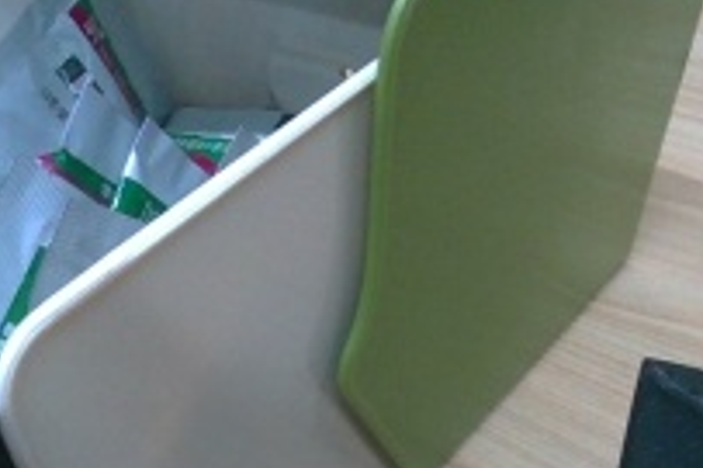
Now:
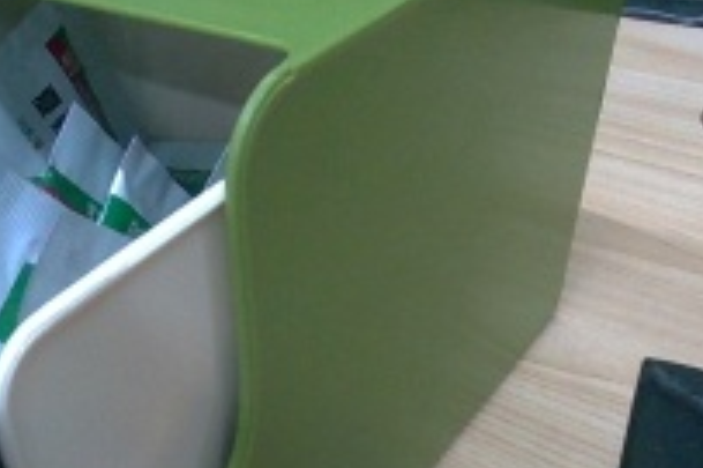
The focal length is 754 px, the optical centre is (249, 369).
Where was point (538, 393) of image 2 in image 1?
[609, 332]
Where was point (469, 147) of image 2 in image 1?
[575, 66]
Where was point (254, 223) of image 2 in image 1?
[402, 103]
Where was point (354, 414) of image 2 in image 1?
[452, 317]
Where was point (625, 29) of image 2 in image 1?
out of view
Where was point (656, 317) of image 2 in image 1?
out of view
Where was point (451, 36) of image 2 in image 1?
out of view
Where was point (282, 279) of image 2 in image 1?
[413, 163]
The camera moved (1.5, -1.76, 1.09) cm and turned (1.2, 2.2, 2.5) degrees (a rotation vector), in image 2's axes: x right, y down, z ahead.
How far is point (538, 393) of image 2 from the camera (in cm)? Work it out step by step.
Match in image 1: (609, 332)
Lens distortion: small
Without the rotation = (609, 332) rotated by (-1.2, -2.2, -2.5) degrees = (572, 334)
Parallax in y = 334 - 393 = -59 px
Pixels from centre = 334 - 369 = -35 px
Depth = (focal length · move down - pixels from centre · move ahead) / parallax = (754 · (-1.76) - (-35) · 1.09) / (-59) = (-1327.04 - (-38.15)) / (-59) = -1288.89 / (-59) = 21.8 cm
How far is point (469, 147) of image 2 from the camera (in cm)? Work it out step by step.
Match in image 1: (575, 66)
Lens distortion: small
Without the rotation = (575, 66) rotated by (-1.2, -2.2, -2.5) degrees = (526, 76)
Parallax in y = 76 - 147 = -71 px
Pixels from centre = 76 - 369 = -293 px
Depth = (focal length · move down - pixels from centre · move ahead) / parallax = (754 · (-1.76) - (-293) · 1.09) / (-71) = (-1327.04 - (-319.37)) / (-71) = -1007.67 / (-71) = 14.2 cm
